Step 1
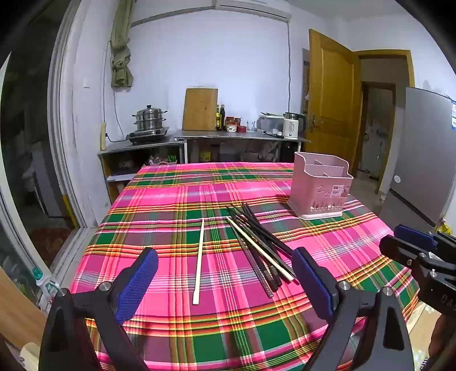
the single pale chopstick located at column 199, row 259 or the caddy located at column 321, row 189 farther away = caddy
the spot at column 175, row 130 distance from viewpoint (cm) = 164
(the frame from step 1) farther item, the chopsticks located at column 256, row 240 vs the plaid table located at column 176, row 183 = plaid table
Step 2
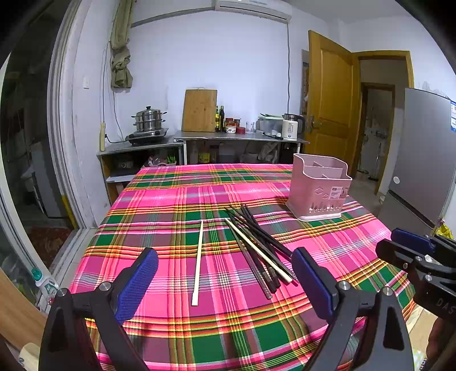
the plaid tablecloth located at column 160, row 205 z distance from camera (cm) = 43
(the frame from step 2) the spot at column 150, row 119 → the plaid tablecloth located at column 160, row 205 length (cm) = 117
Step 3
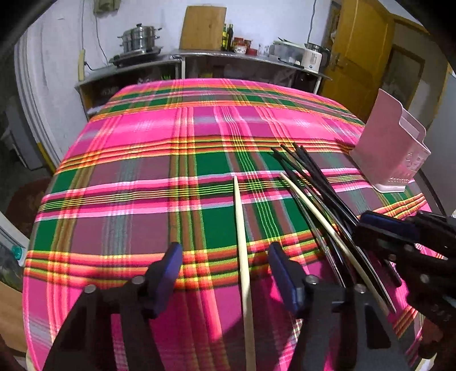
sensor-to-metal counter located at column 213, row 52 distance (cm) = 86
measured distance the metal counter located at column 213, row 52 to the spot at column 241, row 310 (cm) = 129
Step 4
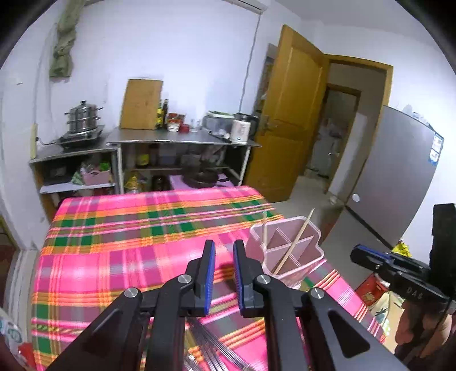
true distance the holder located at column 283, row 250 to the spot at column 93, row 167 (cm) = 124
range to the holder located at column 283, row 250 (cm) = 30
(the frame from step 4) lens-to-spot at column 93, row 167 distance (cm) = 93
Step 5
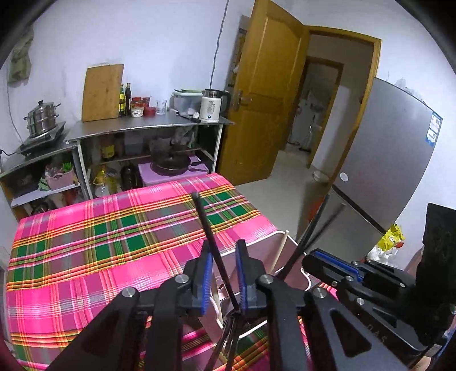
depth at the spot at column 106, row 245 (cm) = 31
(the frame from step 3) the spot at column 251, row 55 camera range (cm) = 95
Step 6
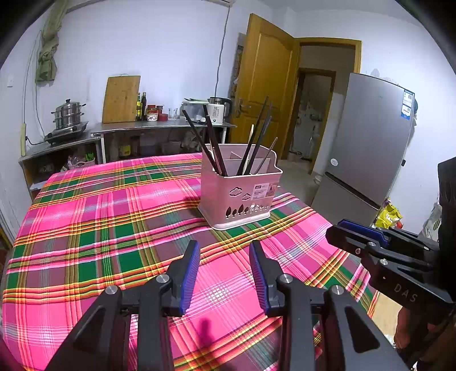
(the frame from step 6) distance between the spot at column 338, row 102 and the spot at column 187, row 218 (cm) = 309
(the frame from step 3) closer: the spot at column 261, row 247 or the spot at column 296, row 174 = spot at column 261, row 247
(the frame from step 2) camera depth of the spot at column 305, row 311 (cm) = 20
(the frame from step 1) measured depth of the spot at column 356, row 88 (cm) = 129
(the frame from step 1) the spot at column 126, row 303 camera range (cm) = 6
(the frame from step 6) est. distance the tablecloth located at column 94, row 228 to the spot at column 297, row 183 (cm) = 257
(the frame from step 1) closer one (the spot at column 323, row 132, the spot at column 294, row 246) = spot at column 294, row 246
